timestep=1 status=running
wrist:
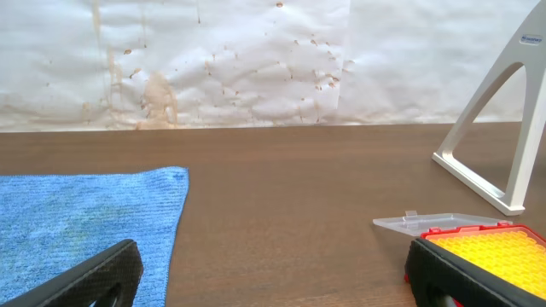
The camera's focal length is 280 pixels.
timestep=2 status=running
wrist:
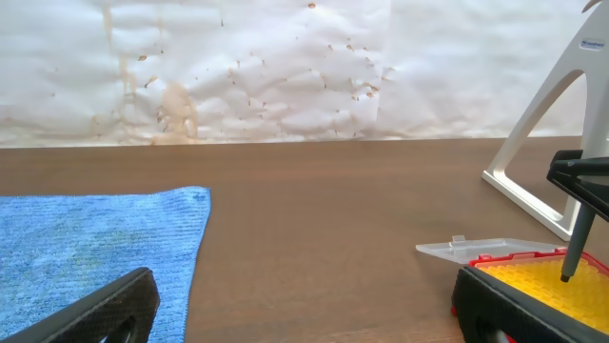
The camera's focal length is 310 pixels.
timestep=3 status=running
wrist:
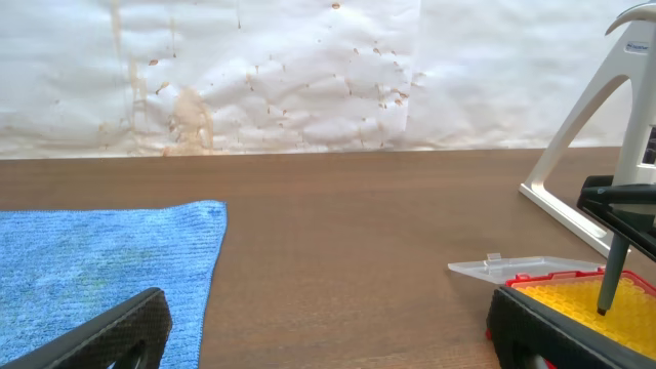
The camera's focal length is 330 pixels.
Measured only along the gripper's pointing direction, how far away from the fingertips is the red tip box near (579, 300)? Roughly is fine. 5 inches
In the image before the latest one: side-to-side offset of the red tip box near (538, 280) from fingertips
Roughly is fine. right by 8 inches
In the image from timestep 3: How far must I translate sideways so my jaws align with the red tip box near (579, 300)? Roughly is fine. right by 8 inches
